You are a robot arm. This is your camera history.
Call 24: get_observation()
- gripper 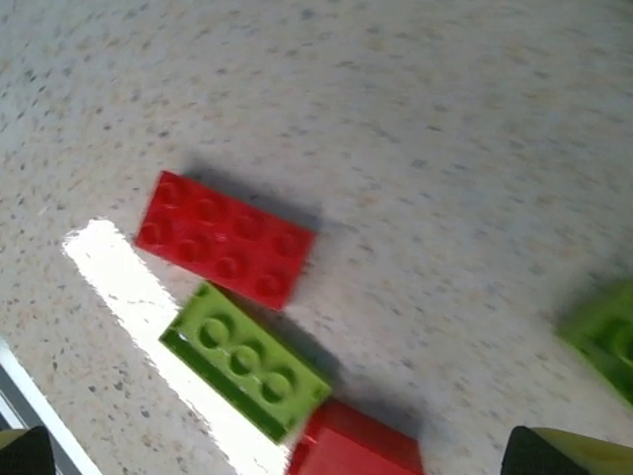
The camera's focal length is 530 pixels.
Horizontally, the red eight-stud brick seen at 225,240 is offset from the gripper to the left.
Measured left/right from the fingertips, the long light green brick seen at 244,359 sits 0.012m to the left.
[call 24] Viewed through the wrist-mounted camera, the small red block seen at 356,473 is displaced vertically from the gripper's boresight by 0.073m down.
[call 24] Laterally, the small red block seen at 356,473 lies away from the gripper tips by 0.028m to the right.
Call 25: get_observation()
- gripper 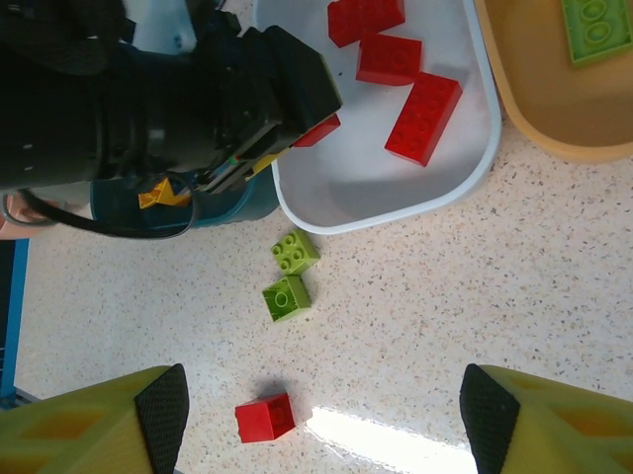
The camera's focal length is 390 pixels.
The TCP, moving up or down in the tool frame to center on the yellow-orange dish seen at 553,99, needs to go 0.044m up.
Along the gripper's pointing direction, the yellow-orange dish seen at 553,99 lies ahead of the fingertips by 0.209m.
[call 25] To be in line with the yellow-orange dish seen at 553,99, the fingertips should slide 0.158m to the right.
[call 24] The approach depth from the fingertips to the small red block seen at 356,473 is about 0.060m.
